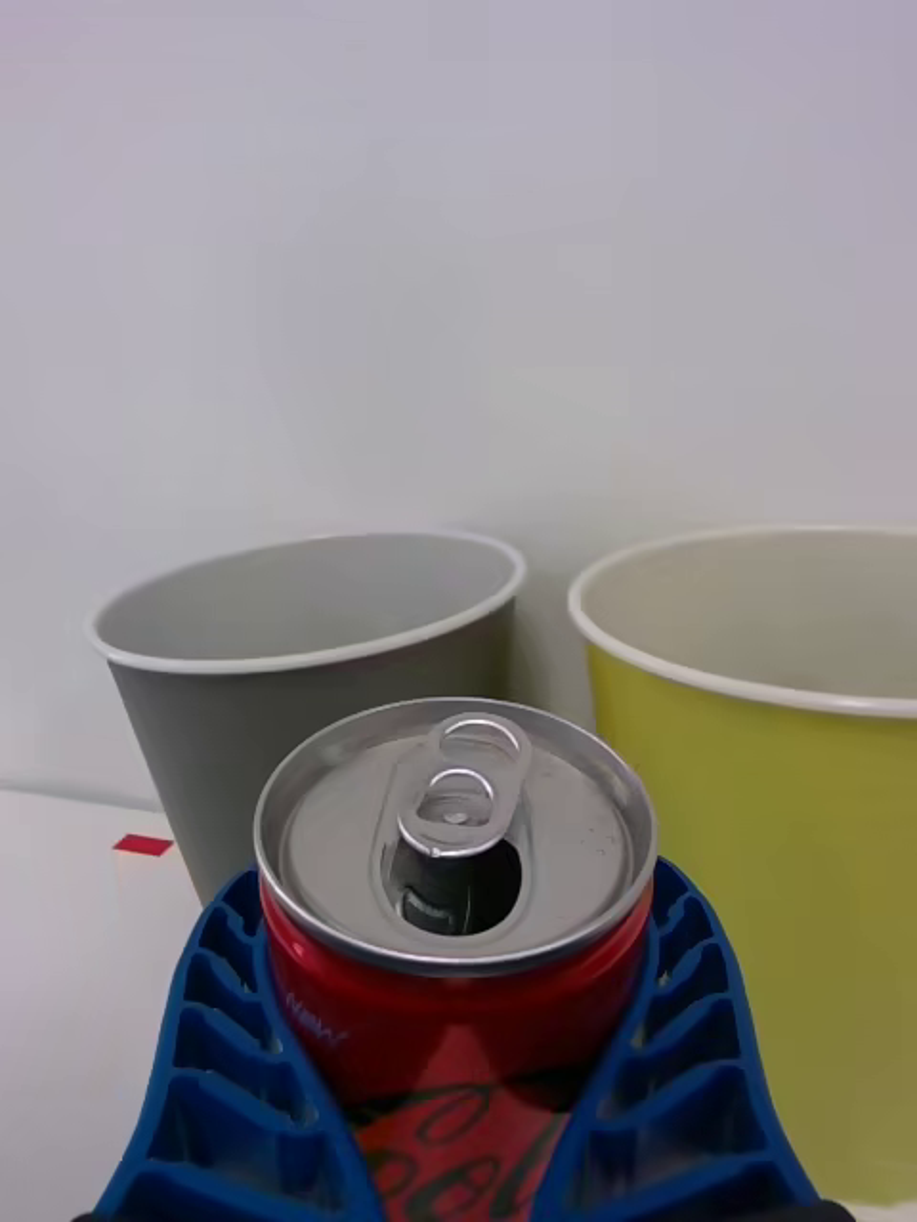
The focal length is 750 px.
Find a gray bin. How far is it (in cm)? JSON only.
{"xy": [211, 680], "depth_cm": 28.3}
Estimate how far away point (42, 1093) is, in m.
0.359
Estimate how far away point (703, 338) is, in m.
0.351
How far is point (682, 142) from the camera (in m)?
0.327
